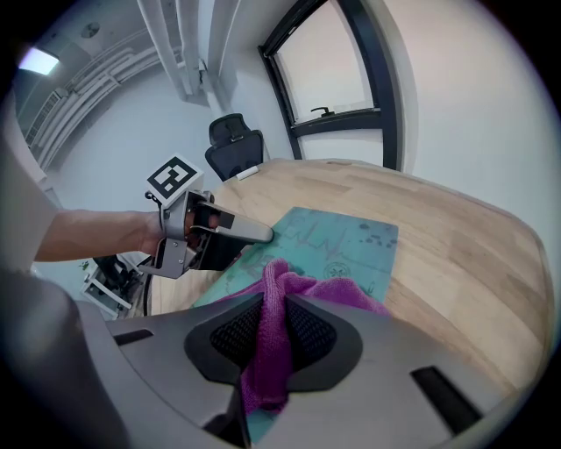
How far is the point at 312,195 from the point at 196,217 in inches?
10.19

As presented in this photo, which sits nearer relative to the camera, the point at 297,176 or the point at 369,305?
the point at 369,305

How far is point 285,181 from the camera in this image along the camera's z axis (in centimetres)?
47.1

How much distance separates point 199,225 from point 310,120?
1.11 metres

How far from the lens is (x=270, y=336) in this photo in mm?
84

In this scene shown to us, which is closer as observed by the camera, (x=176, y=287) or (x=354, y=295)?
(x=354, y=295)

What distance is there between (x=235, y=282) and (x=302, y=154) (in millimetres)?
1322

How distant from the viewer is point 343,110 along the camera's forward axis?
1.994ft

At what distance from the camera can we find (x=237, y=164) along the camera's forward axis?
99.9 cm

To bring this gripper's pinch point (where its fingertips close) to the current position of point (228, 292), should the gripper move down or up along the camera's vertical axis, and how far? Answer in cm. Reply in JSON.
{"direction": "down", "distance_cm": 2.3}

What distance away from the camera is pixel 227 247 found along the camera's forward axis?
0.20m

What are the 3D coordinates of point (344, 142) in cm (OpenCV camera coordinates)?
(42.3, -56.6, 73.9)

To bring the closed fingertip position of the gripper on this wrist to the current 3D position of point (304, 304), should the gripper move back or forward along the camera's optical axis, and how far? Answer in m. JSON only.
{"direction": "back", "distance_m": 0.025}

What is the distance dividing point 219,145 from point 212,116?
1.22 m

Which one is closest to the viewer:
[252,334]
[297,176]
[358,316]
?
[358,316]

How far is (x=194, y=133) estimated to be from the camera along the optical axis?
141.0cm

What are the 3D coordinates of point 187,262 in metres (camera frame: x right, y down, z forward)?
(-0.112, 0.041, 0.139)

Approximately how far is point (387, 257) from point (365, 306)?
5.4 cm

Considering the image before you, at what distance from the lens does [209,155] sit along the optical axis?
0.81 m

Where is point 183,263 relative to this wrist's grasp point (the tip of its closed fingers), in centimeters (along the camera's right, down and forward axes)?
(-10.7, -1.1, 2.9)

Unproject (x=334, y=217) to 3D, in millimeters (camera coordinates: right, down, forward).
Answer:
(78, -16, 182)

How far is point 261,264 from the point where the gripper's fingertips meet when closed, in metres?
0.06

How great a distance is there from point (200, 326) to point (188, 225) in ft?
0.43

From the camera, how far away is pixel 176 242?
134 mm

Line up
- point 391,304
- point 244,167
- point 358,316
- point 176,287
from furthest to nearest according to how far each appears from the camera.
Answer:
point 244,167, point 176,287, point 391,304, point 358,316

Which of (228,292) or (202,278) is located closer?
(228,292)

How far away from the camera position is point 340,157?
2.749 feet
